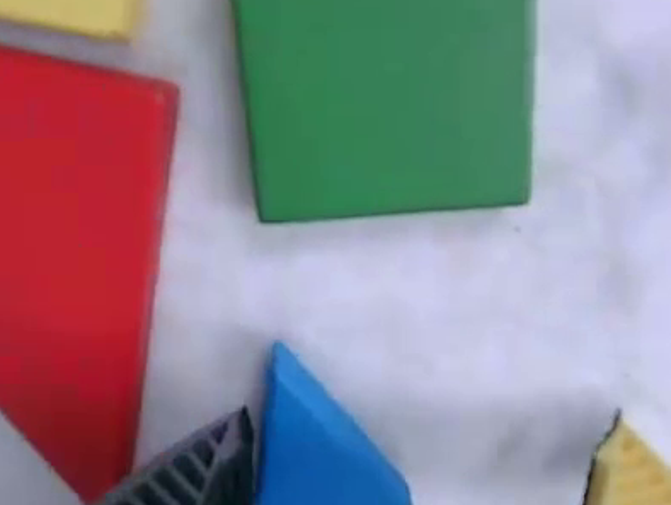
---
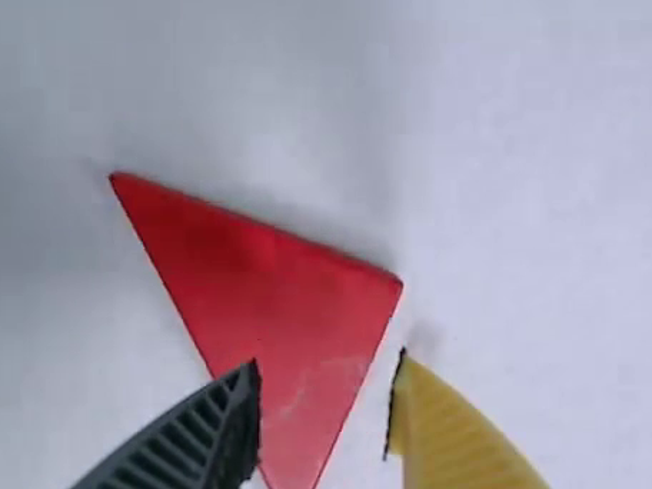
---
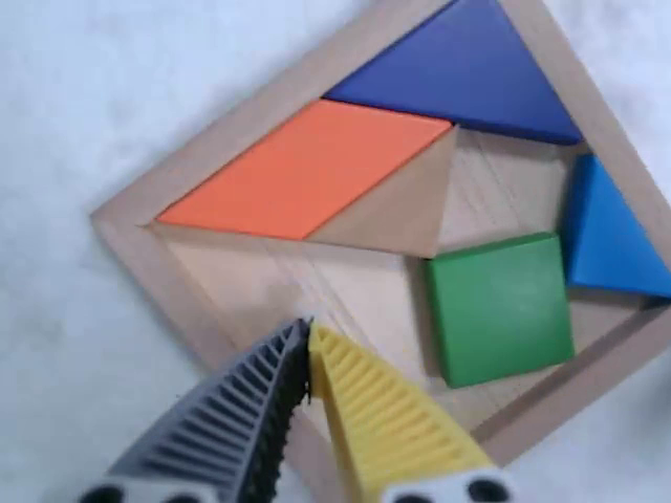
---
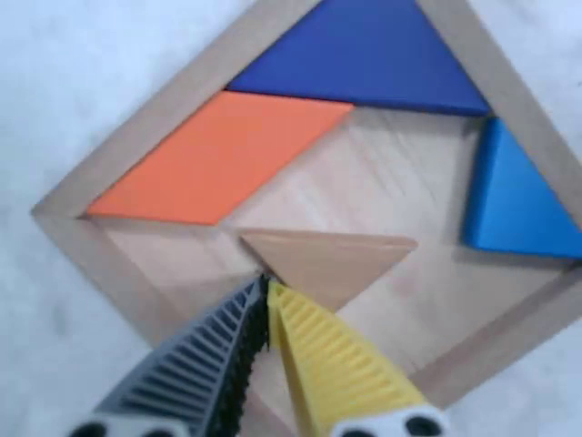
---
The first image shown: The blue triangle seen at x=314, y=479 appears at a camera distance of 4 inches.
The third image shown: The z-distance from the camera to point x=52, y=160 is 5 inches.
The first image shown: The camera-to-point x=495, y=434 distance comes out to 5 inches.
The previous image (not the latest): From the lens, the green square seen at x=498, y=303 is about 5 inches away.
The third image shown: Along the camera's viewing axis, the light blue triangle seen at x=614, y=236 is 5 inches out.
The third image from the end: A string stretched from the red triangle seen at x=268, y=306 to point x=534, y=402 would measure 3 inches.
